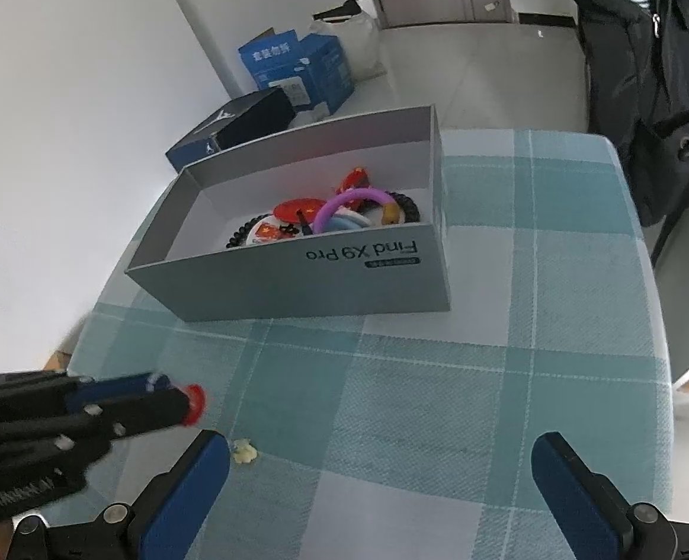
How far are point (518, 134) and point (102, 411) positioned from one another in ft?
1.010

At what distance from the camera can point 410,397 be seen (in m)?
0.158

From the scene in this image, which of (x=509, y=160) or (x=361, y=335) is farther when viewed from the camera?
(x=509, y=160)

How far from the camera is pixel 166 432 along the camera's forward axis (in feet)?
0.637

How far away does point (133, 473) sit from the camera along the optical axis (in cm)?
18.5

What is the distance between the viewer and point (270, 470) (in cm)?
15.9

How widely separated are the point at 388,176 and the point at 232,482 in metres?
0.202

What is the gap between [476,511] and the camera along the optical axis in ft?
0.386

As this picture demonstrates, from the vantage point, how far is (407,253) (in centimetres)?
14.6

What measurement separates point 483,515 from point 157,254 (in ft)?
0.778

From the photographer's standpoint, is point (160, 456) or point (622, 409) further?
point (160, 456)

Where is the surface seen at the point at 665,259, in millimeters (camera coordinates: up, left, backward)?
(54, -499, -410)

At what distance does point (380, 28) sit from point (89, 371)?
8.262 feet

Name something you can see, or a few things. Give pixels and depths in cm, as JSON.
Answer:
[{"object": "small yellow charm", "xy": [244, 451], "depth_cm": 16.4}]

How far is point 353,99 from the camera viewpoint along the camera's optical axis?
4.448ft

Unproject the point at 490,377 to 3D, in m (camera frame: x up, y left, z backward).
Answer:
(-0.043, -0.065, -0.150)

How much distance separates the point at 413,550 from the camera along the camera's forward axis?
116mm

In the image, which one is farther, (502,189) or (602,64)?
(602,64)
